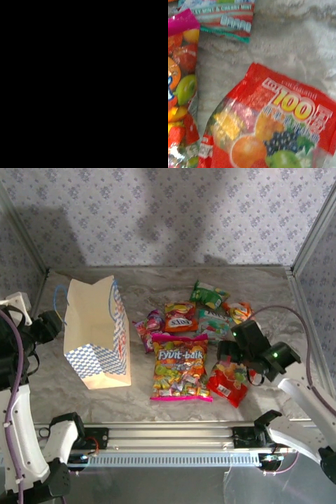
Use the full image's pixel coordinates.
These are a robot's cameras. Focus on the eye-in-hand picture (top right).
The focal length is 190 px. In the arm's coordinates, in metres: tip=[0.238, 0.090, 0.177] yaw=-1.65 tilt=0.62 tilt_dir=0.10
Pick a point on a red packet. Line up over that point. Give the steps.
Red packet: at (270, 144)
Where the gripper would land: (265, 122)
Gap right in the image ~ 0.005 m
Gap up in the image ~ -0.020 m
Image right, in the arm's axes = (cos(yaw), sin(yaw)) = (cos(-1.65), sin(-1.65)) = (-0.079, -0.997)
Image up, in the arm's axes = (-sin(yaw), cos(yaw)) = (0.997, -0.079)
Move = gap right * image right + gap up * image up = 0.005 * (-0.079, -0.997) + (-0.020) * (0.997, -0.079) = (-0.020, -0.003) m
Goal = tip + move = (0.238, 0.090) + (-0.020, -0.003) = (0.218, 0.087) m
Length of the move = sqrt((-0.020)**2 + (-0.003)**2) = 0.02022 m
Lined up before moving (within 0.02 m)? 0.02022 >= 0.02, so no
